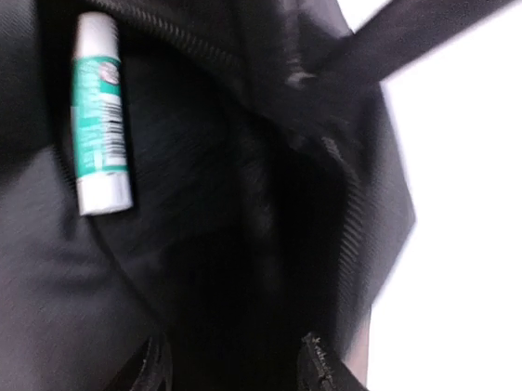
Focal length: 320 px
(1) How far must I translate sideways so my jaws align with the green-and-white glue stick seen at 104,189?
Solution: Estimate: 4.7 cm left.
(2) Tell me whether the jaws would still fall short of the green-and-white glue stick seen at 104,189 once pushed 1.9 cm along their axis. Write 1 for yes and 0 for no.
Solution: 1
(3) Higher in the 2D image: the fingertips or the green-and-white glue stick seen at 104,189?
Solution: The green-and-white glue stick seen at 104,189 is higher in the 2D image.
